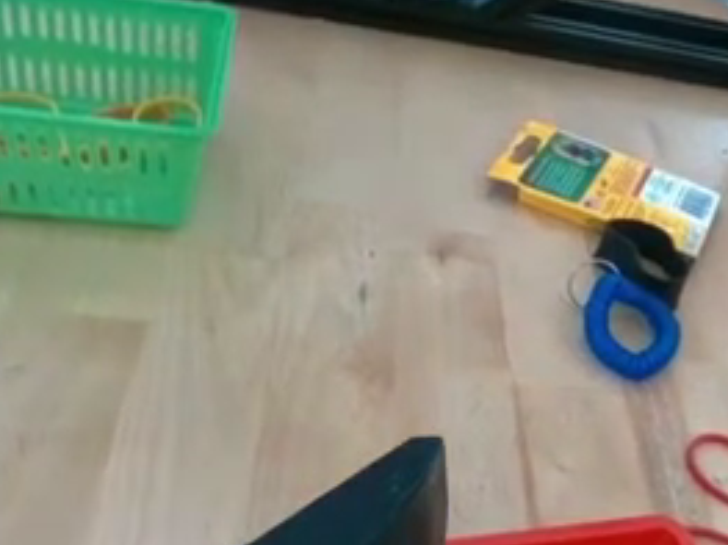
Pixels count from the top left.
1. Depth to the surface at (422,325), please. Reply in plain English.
Depth: 37.8 centimetres.
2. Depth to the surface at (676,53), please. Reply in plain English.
Depth: 58.8 centimetres.
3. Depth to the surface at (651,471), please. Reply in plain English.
Depth: 32.7 centimetres.
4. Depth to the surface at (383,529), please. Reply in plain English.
Depth: 8.1 centimetres.
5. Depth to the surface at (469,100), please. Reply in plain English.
Depth: 53.3 centimetres.
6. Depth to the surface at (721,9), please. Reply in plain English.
Depth: 68.7 centimetres.
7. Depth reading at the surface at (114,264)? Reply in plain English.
The surface at (114,264) sits about 38.8 centimetres away.
